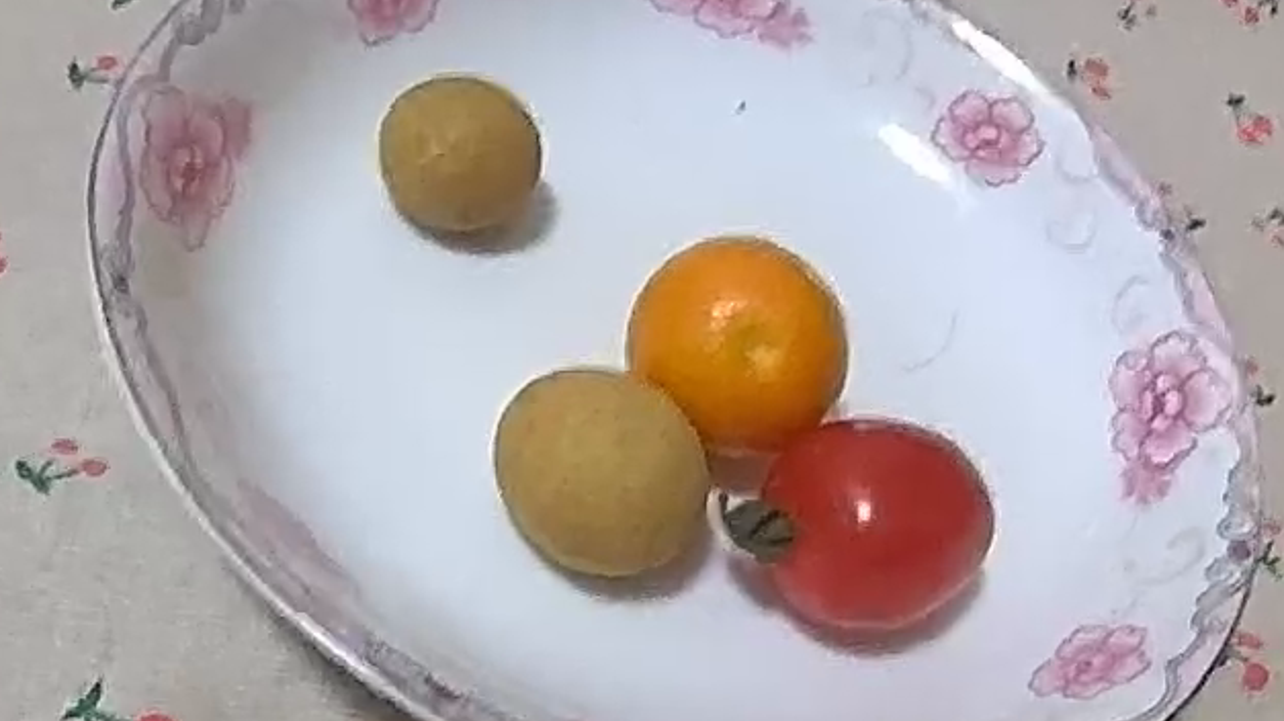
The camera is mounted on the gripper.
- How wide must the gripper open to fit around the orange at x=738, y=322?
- 31 mm
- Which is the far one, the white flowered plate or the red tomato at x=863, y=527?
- The white flowered plate
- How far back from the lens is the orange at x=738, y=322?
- 211 mm
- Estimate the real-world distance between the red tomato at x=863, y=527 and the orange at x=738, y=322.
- 34 mm
